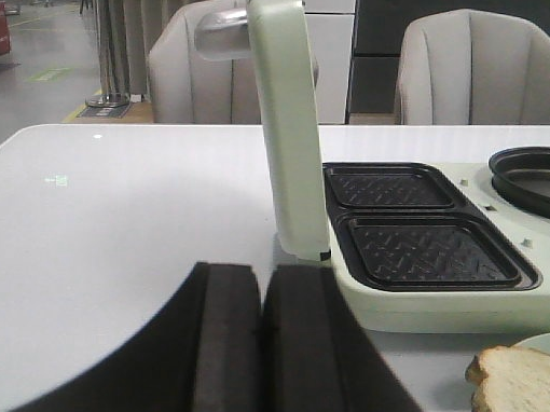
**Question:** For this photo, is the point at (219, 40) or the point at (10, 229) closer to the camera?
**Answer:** The point at (219, 40).

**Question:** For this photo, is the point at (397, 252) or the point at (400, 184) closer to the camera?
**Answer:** The point at (397, 252).

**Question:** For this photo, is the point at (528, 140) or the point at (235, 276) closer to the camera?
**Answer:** The point at (235, 276).

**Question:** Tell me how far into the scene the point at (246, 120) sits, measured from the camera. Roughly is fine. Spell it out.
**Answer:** One thousand six hundred thirty millimetres.

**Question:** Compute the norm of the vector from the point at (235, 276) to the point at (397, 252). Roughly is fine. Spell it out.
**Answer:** Three hundred thirty-three millimetres.

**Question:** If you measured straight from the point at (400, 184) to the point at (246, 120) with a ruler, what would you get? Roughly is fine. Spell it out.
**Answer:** One thousand one hundred twenty-eight millimetres.

